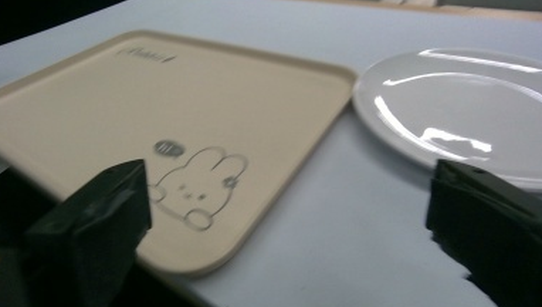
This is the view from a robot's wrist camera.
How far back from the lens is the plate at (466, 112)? 275 millimeters
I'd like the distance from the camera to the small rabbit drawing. 232 millimeters
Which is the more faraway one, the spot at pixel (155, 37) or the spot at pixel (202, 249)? the spot at pixel (155, 37)
